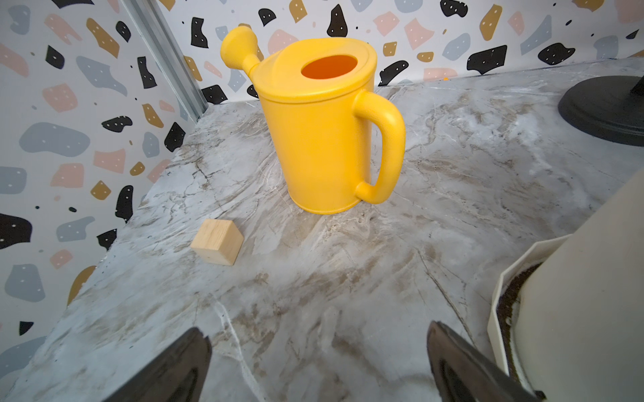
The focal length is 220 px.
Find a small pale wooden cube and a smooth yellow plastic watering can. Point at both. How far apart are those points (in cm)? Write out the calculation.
Small pale wooden cube: pixel (217, 246), depth ≈ 19.6 cm
Smooth yellow plastic watering can: pixel (320, 139), depth ≈ 17.1 cm
Gap in the image plane ≈ 12.0 cm
Depth gap = 19.6 − 17.1 = 2.5 cm
Straight-line distance = √(gap in the image plane² + depth gap²) = √(12.0² + 2.5²) = 12.3 cm
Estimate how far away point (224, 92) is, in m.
0.432
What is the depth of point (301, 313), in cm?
18.0
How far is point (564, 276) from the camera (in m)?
0.119
